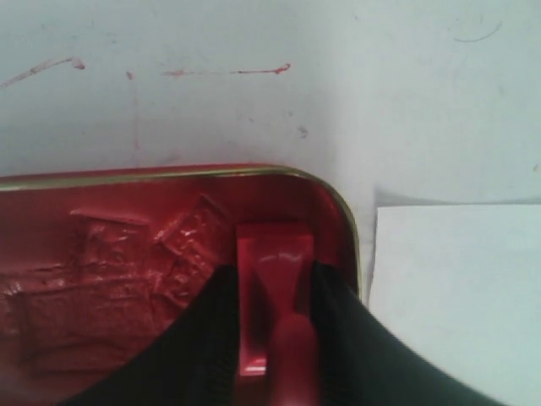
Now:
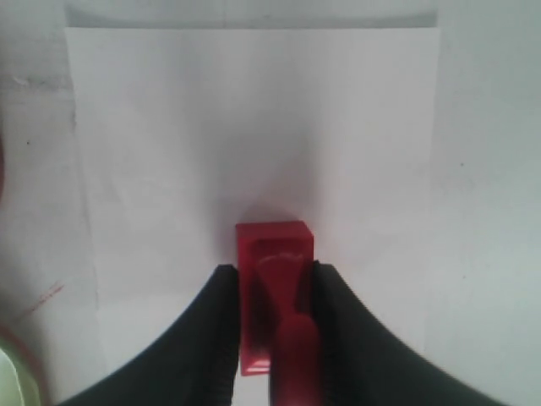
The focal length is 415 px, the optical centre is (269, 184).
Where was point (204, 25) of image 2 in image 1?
[475, 200]
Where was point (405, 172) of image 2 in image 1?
out of view
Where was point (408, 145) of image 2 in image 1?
out of view
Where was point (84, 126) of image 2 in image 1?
[386, 271]
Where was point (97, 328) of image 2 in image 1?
out of view
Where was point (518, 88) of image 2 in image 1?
out of view
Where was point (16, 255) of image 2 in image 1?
hidden
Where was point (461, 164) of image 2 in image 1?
out of view
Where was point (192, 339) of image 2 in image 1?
on the gripper
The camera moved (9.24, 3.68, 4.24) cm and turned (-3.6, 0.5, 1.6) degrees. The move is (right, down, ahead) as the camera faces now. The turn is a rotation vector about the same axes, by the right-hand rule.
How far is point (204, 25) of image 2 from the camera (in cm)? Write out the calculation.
In image 1: (475, 200)
Lens distortion: small
With the camera's turn undone = (475, 200) rotated by (3.6, -0.5, -1.6) degrees = (471, 168)
Shift in x = 471 - 204 = 267 px
Pixels from centre = 471 - 269 = 202 px
Depth = (focal length * move right - pixels from centre * move ahead) / shift = (415 * 9.24 - 202 * 4.24) / 267 = (3834.6 - 856.48) / 267 = 2978.12 / 267 = 11.2 cm
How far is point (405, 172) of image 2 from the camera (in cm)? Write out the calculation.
In image 1: out of view, so can't triangulate
Estimated depth ~ 12.9 cm
